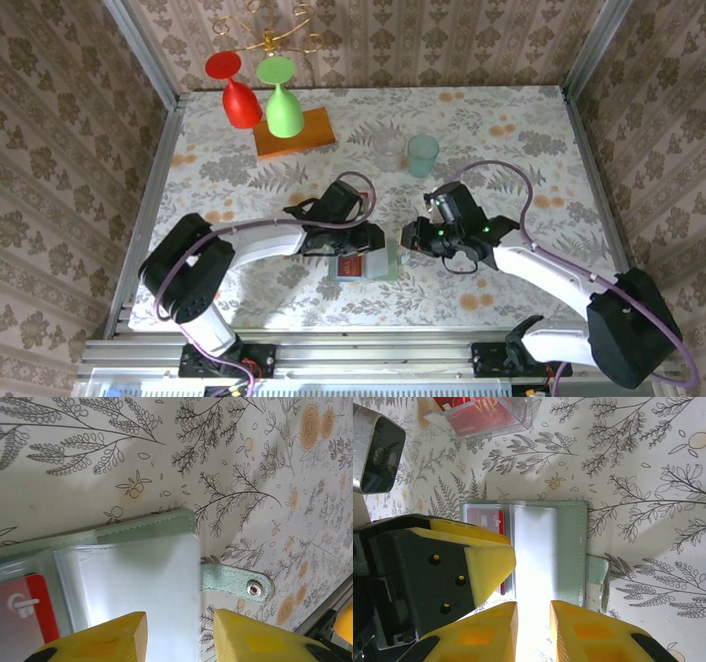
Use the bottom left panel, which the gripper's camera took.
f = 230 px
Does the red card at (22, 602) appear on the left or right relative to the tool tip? I'd say left.
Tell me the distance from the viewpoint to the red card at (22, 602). Roughly 8.2 cm.
